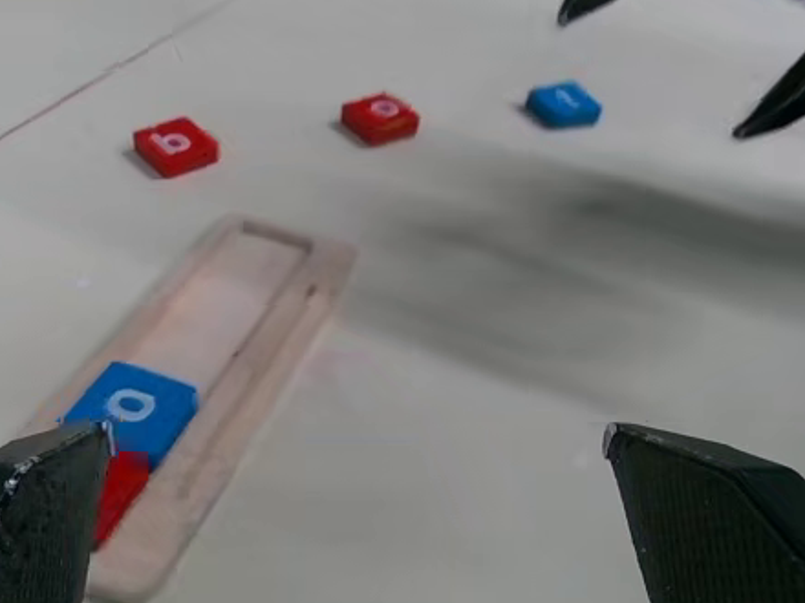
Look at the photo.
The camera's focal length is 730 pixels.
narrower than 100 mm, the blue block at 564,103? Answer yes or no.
yes

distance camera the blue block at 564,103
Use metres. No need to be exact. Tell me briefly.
The range from the camera to the blue block at 564,103 is 0.41 m.

